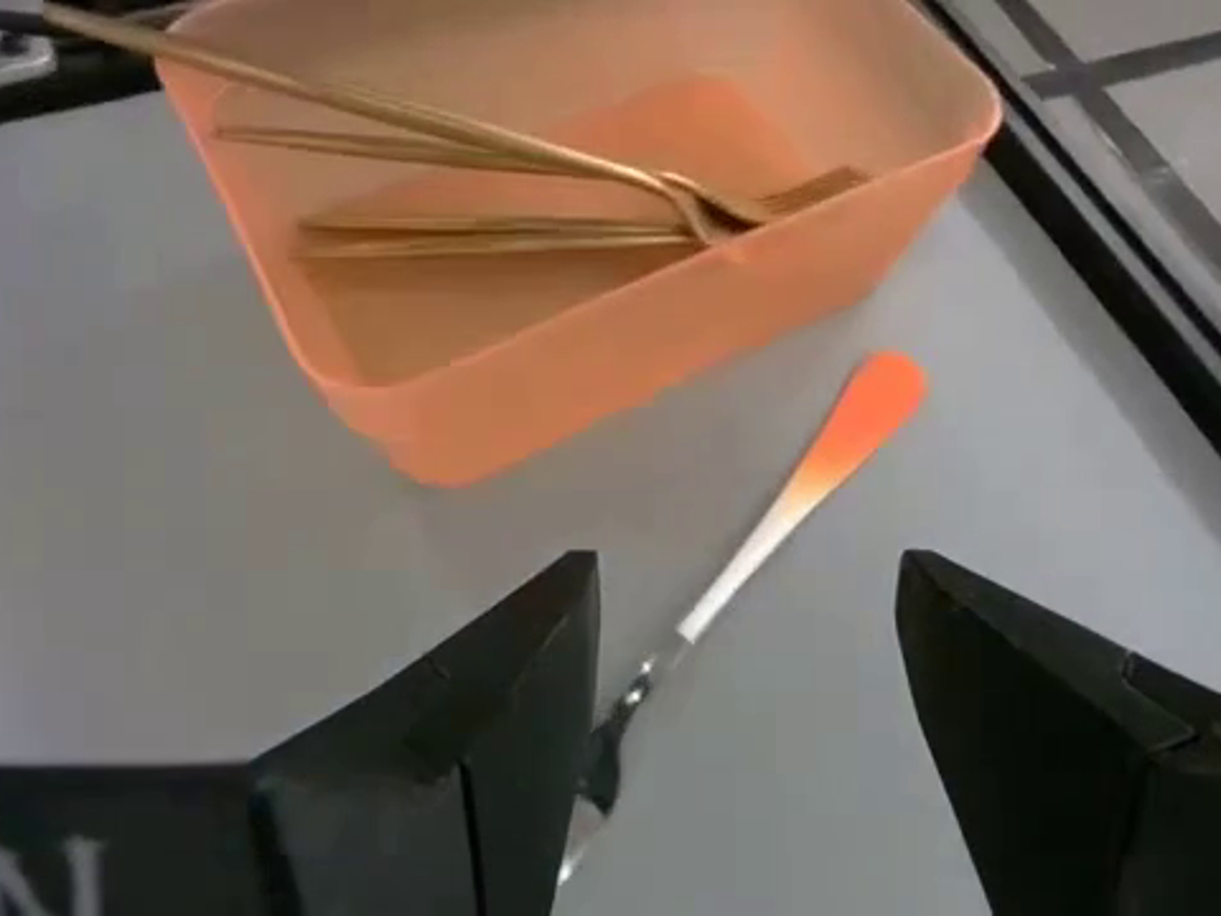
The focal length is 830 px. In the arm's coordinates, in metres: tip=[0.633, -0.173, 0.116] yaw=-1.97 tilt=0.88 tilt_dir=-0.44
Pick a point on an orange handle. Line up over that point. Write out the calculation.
Orange handle: pixel (772, 522)
Spot straight below the gripper: (711, 734)
Offset right in the picture: about 0.016 m
Offset up in the picture: about 0.052 m
Picture right, in the arm's axes = (cos(yaw), sin(yaw)) = (cos(-1.97), sin(-1.97)) = (-0.389, -0.921)
Picture up, in the arm's axes = (-sin(yaw), cos(yaw)) = (0.921, -0.389)
Move = offset right * picture right + offset up * picture up = 0.016 * (-0.389, -0.921) + 0.052 * (0.921, -0.389) = (0.042, -0.035) m
Goal = tip + move = (0.633, -0.173) + (0.042, -0.035) = (0.675, -0.208) m
Length of the move = sqrt(0.042^2 + (-0.035)^2) = 0.055 m
Lined up to begin with (within 0.02 m)? 0.055 >= 0.02, so no
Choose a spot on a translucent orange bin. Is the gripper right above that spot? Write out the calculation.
Translucent orange bin: pixel (593, 265)
Spot straight below the gripper: (711, 734)
Offset right in the picture: about -0.035 m
Offset up in the picture: about 0.132 m
Picture right, in the arm's axes = (cos(yaw), sin(yaw)) = (cos(-1.97), sin(-1.97)) = (-0.389, -0.921)
Picture up, in the arm's axes = (-sin(yaw), cos(yaw)) = (0.921, -0.389)
Move = offset right * picture right + offset up * picture up = -0.035 * (-0.389, -0.921) + 0.132 * (0.921, -0.389) = (0.135, -0.019) m
Goal = tip + move = (0.633, -0.173) + (0.135, -0.019) = (0.768, -0.192) m
Length of the move = sqrt(0.135^2 + (-0.019)^2) = 0.136 m
Lined up (within 0.02 m)? 0.136 >= 0.02, so no
